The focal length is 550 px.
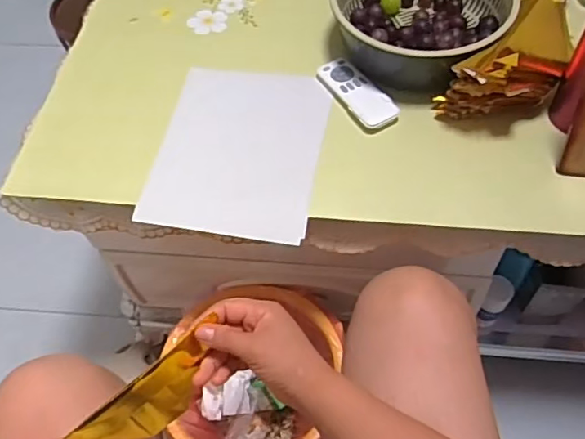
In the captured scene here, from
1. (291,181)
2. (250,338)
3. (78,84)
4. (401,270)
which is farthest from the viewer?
(78,84)

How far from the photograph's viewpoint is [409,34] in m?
0.709

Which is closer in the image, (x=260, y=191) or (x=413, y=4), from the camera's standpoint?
(x=260, y=191)

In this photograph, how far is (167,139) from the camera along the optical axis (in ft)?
2.232

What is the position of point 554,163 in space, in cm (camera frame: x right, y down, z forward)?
(29.4, -6.2, 60.1)

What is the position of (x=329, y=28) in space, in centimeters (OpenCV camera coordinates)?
(5.4, -26.3, 77.0)

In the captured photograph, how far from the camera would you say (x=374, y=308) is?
1.783 feet

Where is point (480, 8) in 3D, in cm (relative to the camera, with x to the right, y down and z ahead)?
(26.1, -28.9, 75.7)

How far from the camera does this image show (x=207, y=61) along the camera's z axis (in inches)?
30.26

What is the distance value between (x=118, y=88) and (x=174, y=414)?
1.414ft

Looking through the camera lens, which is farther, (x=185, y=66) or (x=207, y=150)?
(x=185, y=66)

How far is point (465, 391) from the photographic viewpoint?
19.15 inches

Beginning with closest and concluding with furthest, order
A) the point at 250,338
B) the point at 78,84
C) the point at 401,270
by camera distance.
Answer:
the point at 250,338 < the point at 401,270 < the point at 78,84

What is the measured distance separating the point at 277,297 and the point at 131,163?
0.925 feet

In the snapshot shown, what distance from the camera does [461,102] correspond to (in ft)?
2.090

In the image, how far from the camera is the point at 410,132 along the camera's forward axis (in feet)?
2.153

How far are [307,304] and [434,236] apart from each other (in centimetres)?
24.8

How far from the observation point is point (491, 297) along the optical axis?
0.816 m

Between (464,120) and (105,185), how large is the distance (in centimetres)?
43.1

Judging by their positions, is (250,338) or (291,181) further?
(291,181)

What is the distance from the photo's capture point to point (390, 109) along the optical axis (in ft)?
2.173

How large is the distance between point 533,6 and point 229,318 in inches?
18.78

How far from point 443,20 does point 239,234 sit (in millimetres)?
402
